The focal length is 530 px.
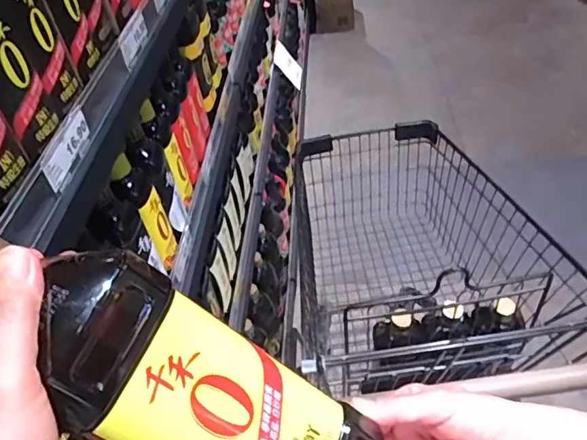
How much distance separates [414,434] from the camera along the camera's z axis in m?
0.379

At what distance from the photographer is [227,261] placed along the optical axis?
3.522 ft

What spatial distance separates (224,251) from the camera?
3.511 ft

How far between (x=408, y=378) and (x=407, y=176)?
57.9 cm

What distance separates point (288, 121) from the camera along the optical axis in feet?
6.533

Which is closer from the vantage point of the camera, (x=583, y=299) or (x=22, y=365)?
(x=22, y=365)

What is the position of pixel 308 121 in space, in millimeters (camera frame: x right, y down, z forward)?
(80, -518, 2768)

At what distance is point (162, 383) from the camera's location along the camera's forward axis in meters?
0.254

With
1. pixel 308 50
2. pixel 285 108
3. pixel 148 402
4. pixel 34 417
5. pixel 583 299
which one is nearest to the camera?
pixel 34 417

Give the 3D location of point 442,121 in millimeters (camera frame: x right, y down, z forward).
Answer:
(778, -516, 2754)

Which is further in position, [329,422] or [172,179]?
[172,179]

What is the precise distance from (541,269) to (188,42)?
2.304 feet

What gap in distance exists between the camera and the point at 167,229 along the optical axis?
74.8 cm

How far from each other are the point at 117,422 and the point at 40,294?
70 mm

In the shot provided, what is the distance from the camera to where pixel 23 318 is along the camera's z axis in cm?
21.8

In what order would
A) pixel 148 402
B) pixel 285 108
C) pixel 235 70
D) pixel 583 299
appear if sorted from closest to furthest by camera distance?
pixel 148 402
pixel 583 299
pixel 235 70
pixel 285 108

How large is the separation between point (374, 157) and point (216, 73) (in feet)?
1.333

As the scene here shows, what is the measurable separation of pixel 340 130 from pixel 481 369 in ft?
7.038

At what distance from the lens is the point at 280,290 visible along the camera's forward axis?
4.981ft

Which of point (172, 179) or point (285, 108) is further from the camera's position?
point (285, 108)

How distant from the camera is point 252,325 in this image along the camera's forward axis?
1.237 m

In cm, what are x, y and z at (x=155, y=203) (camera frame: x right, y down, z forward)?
(-18.5, -2.2, 70.8)

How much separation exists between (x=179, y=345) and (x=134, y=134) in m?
0.486
